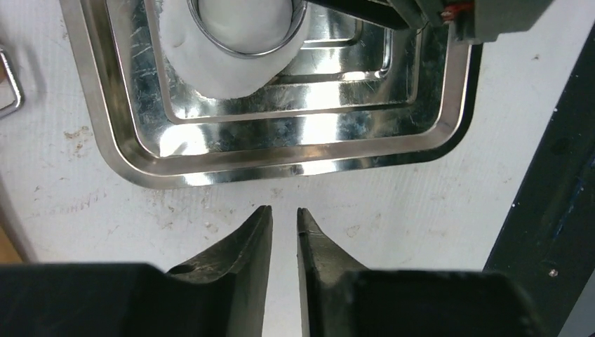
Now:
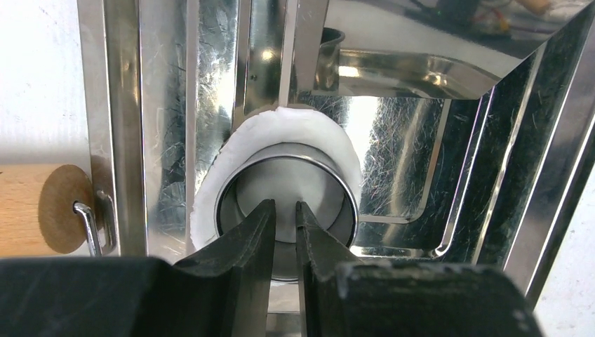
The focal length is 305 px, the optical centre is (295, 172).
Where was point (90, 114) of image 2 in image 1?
out of view
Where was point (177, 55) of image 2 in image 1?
out of view
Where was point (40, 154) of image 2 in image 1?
out of view
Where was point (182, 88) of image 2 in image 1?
out of view
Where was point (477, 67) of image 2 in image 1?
out of view
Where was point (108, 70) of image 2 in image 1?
out of view
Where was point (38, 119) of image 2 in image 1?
out of view
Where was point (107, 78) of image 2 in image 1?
out of view
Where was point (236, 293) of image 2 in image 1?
on the gripper
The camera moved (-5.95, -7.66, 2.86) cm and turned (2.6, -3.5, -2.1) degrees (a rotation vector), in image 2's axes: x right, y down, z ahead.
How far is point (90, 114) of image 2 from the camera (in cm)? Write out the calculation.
In image 1: out of view, so can't triangulate
Depth ≈ 14.2 cm
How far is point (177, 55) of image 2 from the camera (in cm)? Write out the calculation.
In image 1: out of view, so can't triangulate
Depth ≈ 13.9 cm
